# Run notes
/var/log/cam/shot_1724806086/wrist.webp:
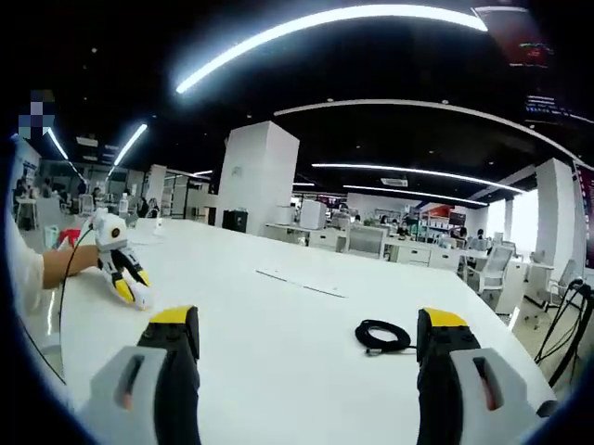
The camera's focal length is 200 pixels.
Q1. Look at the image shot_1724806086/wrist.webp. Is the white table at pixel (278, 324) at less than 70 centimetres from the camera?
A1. Yes.

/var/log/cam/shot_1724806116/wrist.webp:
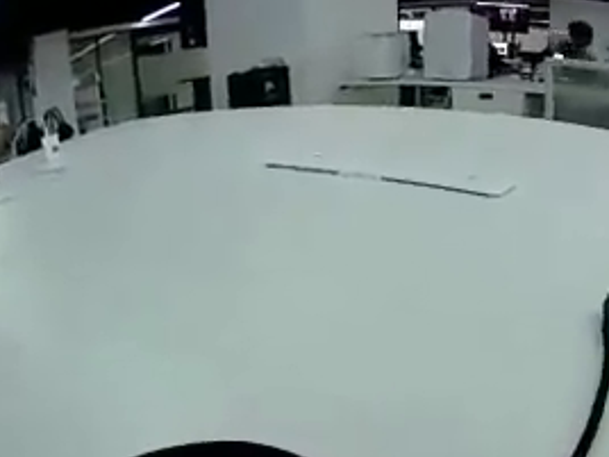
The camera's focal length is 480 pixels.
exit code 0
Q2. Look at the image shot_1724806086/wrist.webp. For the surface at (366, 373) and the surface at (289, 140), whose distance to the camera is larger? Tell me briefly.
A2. The surface at (289, 140), by depth.

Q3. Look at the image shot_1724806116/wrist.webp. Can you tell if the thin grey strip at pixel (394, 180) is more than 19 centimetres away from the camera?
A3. Yes.

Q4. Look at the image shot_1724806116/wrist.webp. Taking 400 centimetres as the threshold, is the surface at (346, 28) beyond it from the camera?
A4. No.

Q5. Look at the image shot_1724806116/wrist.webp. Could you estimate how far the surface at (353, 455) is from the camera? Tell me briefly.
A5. It's about 14 centimetres away.

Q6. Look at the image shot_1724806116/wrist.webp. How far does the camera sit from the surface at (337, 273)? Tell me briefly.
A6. I'd say 28 centimetres.

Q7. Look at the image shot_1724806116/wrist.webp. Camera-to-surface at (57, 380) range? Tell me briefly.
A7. Estimated at 21 centimetres.

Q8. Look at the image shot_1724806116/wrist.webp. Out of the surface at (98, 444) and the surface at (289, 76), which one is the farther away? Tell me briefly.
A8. the surface at (289, 76)

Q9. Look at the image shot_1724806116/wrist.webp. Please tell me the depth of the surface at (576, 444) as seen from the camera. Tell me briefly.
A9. Roughly 13 centimetres from the viewpoint.

